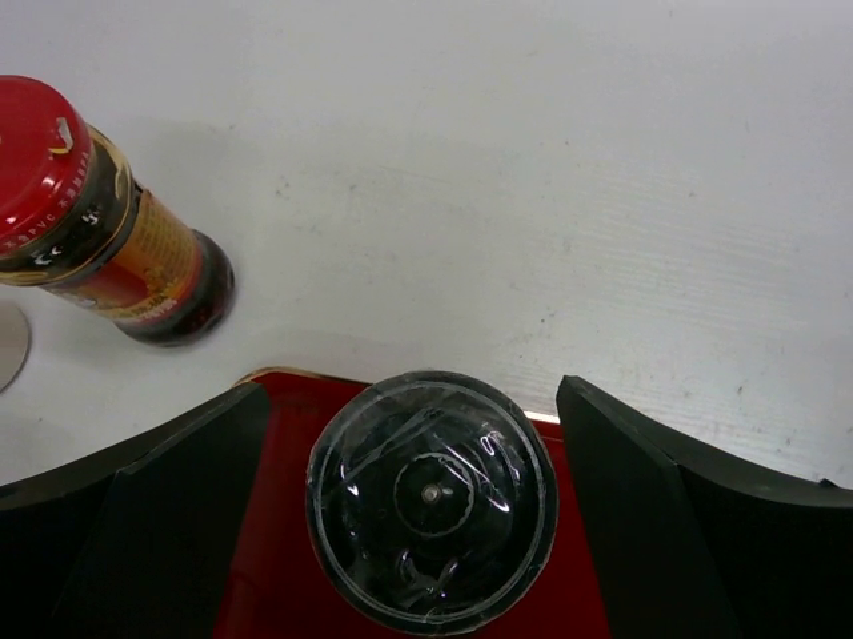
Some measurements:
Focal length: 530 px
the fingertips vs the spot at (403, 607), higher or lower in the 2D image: Higher.
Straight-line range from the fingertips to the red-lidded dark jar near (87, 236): 5 in.
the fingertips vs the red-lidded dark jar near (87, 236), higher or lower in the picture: Lower.
